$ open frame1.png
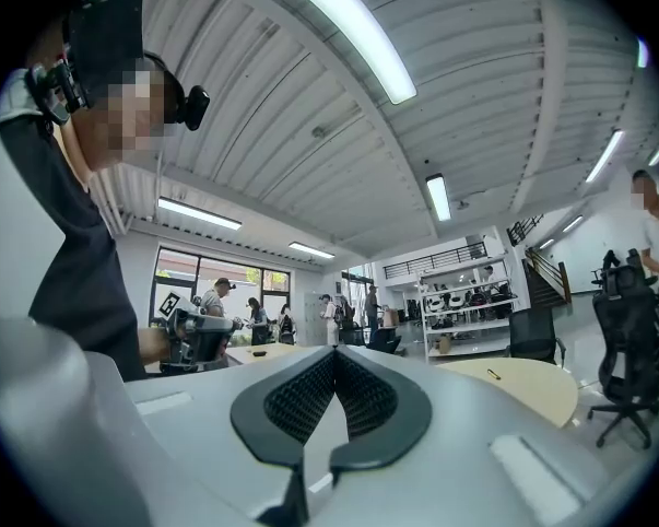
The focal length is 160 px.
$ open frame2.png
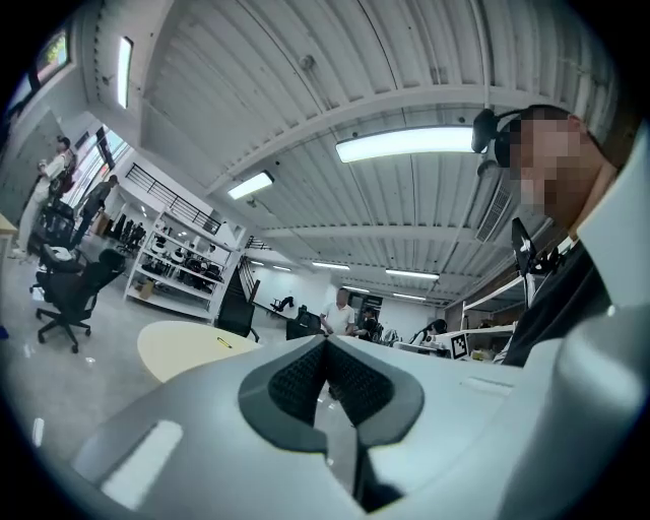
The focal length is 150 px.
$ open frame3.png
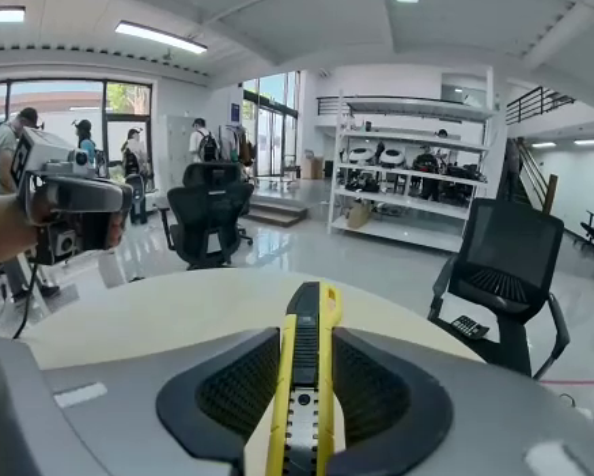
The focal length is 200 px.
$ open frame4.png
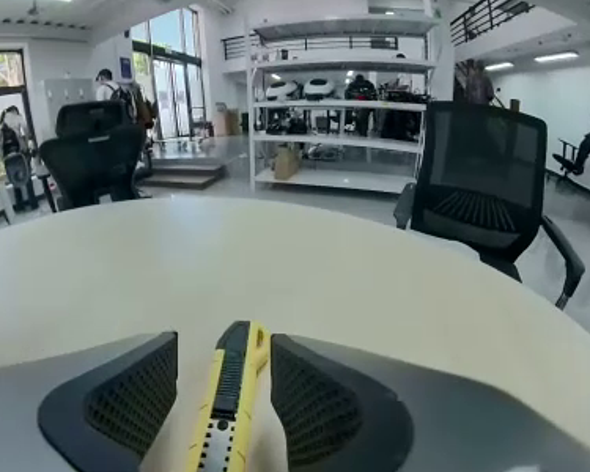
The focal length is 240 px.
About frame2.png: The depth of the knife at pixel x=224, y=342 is 3.2ft.
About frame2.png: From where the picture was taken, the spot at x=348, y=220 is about 9.2ft away.
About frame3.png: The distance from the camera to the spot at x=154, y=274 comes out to 6.2ft.
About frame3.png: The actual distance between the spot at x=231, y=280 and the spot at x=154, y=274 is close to 6.2ft.
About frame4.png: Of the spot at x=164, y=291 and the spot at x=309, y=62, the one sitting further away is the spot at x=309, y=62.
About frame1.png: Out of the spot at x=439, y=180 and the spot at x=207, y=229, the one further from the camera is the spot at x=207, y=229.
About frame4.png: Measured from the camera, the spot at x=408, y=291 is 0.7ft away.
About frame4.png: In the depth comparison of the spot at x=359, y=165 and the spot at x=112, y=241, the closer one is the spot at x=112, y=241.
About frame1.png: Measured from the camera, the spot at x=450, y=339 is 9.3ft away.
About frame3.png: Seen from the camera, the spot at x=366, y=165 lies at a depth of 7.9ft.
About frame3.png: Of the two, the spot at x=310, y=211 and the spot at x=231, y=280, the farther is the spot at x=310, y=211.
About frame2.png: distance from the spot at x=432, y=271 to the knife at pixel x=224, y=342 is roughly 14.7ft
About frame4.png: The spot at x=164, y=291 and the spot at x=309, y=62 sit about 8.5ft from each other.
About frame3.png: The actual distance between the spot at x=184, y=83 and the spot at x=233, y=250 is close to 13.6ft.
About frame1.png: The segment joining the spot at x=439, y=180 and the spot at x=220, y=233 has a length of 12.8ft.
